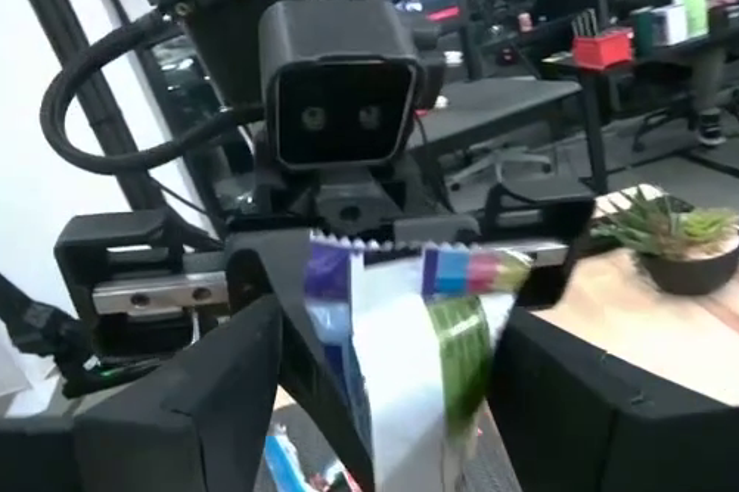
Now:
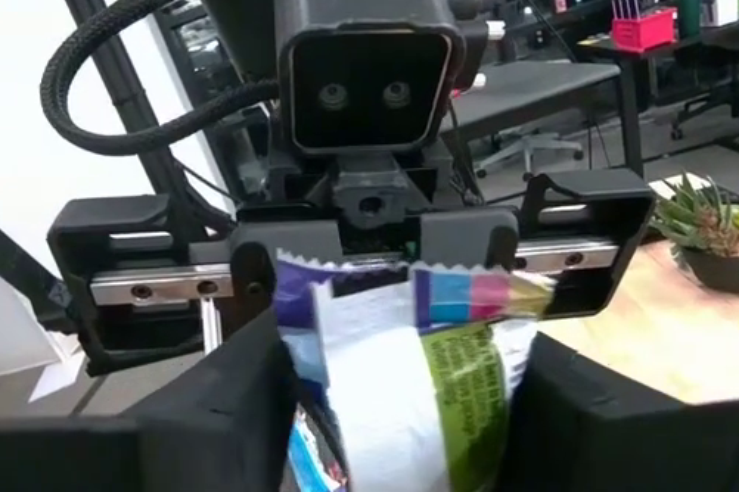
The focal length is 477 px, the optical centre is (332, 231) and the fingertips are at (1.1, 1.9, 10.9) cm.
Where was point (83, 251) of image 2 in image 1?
[85, 263]
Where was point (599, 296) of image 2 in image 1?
[555, 292]
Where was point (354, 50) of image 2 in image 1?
[332, 79]
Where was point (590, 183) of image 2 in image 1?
[541, 190]
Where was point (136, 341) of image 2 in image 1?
[130, 348]
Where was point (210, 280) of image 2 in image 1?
[204, 287]
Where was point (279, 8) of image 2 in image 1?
[263, 42]
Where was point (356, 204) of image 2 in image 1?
[337, 213]
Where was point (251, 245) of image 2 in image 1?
[245, 251]
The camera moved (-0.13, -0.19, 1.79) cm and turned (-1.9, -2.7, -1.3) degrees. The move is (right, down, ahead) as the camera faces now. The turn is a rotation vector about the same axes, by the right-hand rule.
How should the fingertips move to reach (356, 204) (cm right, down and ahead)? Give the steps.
Same point in image 1: (337, 213)
Lens distortion: small
Without the rotation = (337, 213) rotated by (1.9, 2.7, 1.3) degrees = (360, 197)
Shift in y = 197 - 204 = -7 px, too small to triangulate
Estimated depth ~ 14.7 cm
Right of the camera = (x - centre x) * depth / focal length = (356 - 332) * 14.7 / 477 = 0.7 cm
Down from the camera = (y - centre y) * depth / focal length = (204 - 231) * 14.7 / 477 = -0.8 cm
From the fingertips = (right, down, depth) - fingertips = (0.7, -0.8, 14.7) - (1.1, 1.9, 10.9) = (-0.4, -2.7, 3.8) cm
Would closing now pinch that exact spot? no
